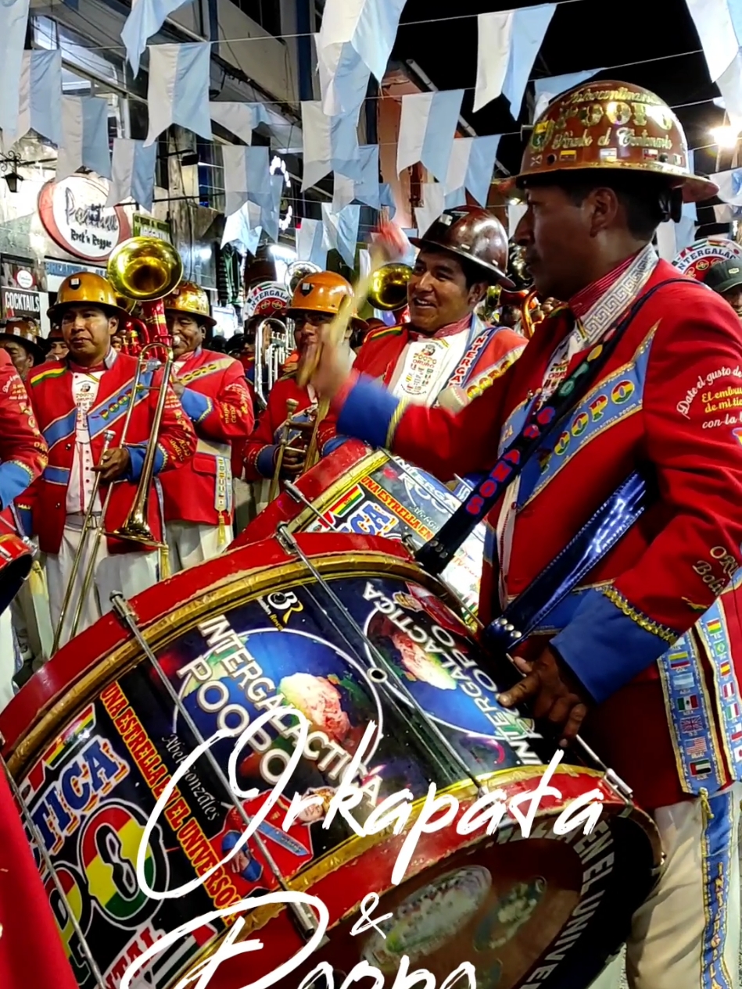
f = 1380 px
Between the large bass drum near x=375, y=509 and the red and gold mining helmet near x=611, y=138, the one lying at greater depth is the large bass drum.
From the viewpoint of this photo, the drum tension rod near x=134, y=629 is 1.9 m away.
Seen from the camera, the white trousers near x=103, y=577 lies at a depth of 4.5 m.
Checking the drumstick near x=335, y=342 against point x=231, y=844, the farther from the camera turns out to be the drumstick near x=335, y=342.
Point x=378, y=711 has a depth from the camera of 1.9 m.
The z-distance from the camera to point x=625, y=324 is 2.0 m.
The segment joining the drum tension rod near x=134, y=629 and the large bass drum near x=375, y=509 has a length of 0.9 m.
